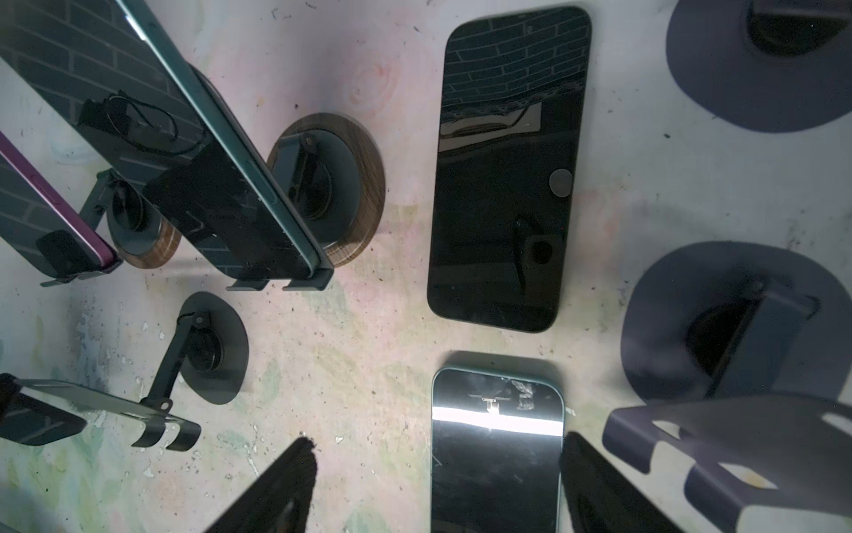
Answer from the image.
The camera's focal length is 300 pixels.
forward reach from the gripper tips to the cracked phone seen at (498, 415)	5.3 centimeters
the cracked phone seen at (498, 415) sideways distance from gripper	right by 3.7 centimeters
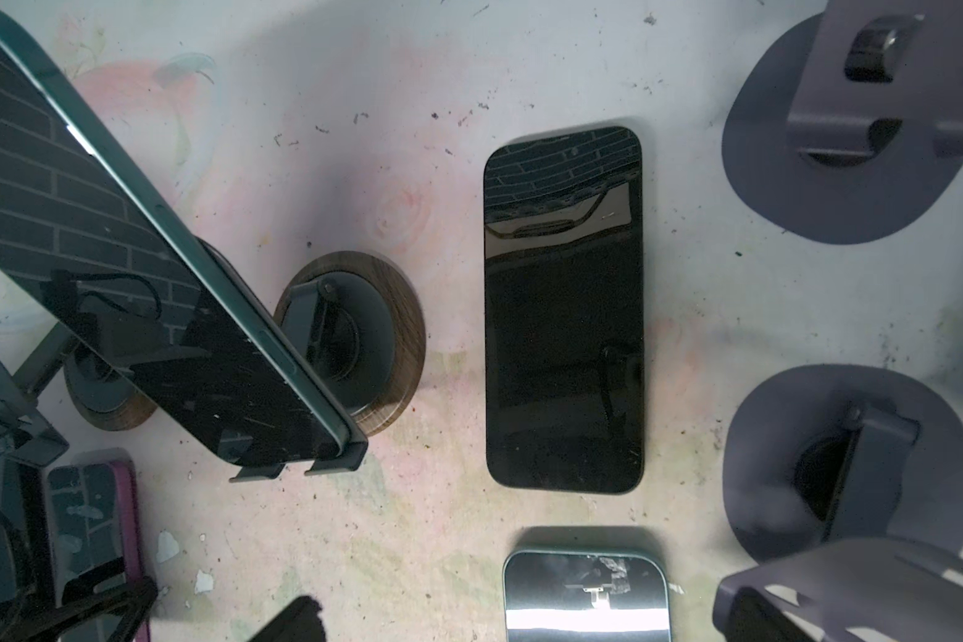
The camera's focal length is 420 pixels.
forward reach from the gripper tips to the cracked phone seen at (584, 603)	5.8 centimeters
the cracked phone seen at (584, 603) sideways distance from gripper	right by 3.0 centimeters
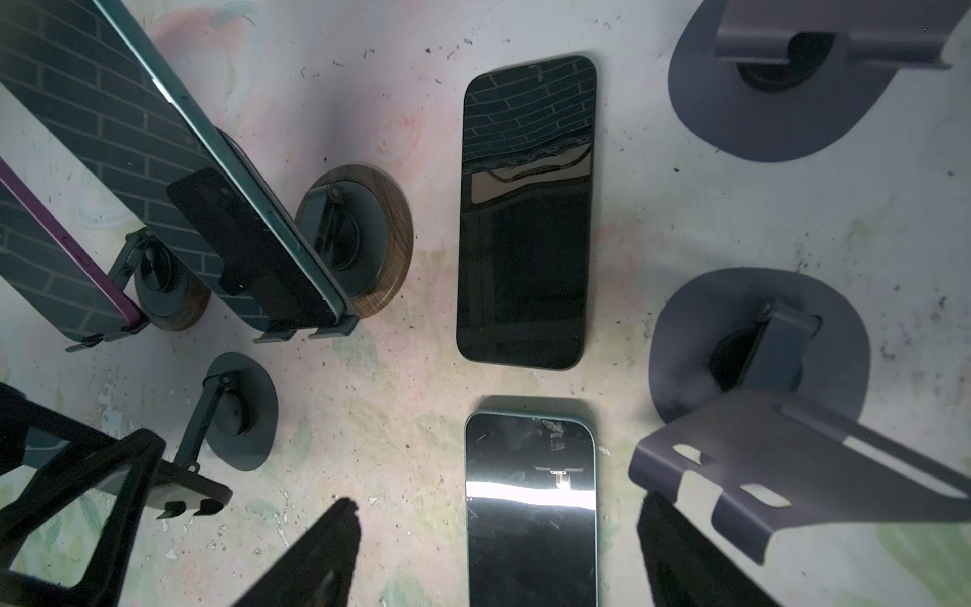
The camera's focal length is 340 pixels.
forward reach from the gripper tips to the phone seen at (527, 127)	14.2 centimeters
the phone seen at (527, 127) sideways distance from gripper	right by 2.1 centimeters
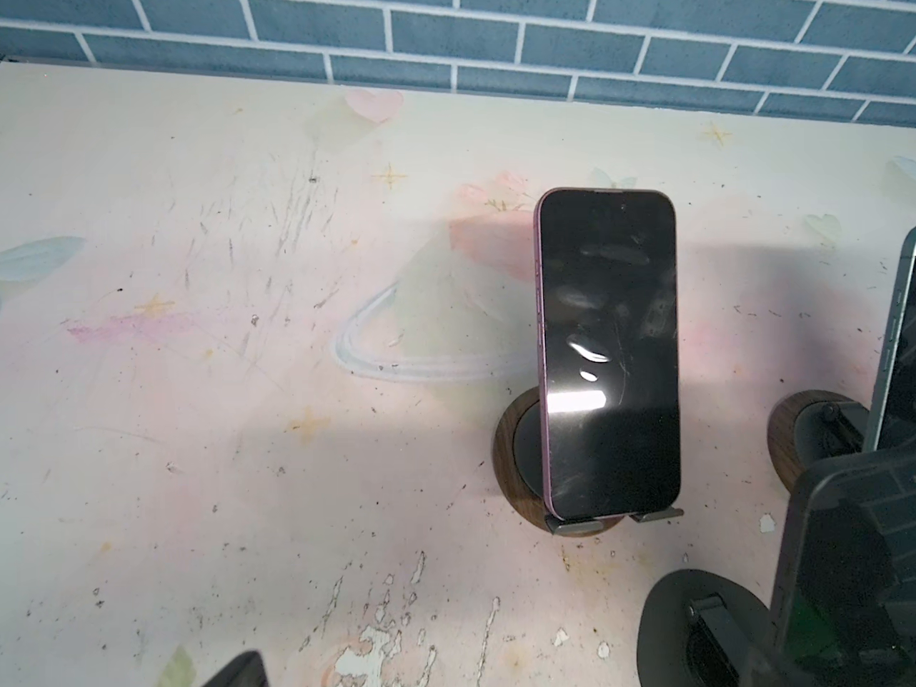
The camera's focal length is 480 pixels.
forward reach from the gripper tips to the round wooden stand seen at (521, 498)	16.5 centimeters
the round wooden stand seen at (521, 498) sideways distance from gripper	right by 1.5 centimeters
